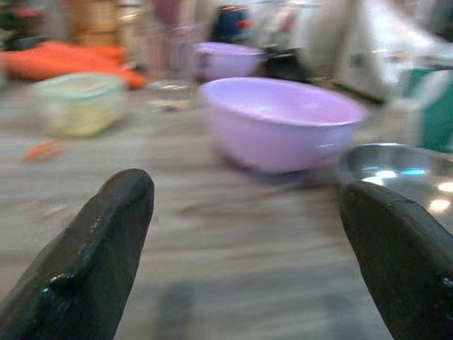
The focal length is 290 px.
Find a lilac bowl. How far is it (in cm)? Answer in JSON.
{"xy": [276, 127], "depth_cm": 20.4}
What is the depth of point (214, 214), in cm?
19.7
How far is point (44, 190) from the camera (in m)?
0.20
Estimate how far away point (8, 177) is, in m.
0.21
